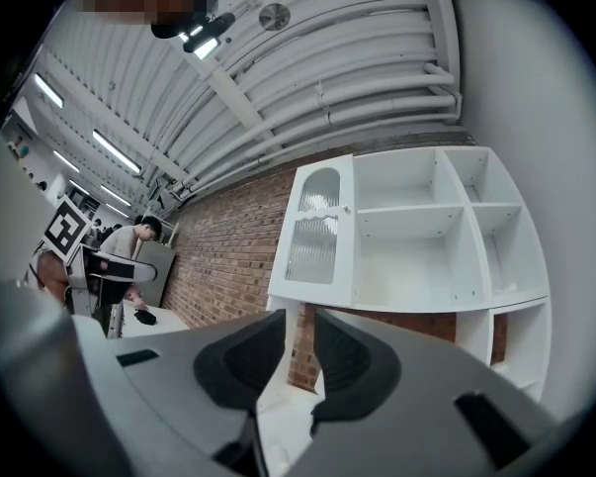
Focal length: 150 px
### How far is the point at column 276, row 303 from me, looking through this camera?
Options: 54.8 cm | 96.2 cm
54.8 cm

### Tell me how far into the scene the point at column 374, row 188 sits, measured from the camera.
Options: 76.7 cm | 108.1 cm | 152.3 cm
76.7 cm

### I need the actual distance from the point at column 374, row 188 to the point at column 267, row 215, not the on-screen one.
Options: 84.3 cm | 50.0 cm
84.3 cm

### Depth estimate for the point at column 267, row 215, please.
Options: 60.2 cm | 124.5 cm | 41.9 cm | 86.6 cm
124.5 cm

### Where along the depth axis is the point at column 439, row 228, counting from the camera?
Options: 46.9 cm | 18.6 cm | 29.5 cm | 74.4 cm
46.9 cm

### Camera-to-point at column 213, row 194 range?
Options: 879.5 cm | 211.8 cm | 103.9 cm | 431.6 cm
211.8 cm

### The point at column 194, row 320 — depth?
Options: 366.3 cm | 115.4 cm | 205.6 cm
115.4 cm

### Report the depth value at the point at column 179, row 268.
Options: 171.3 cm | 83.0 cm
171.3 cm

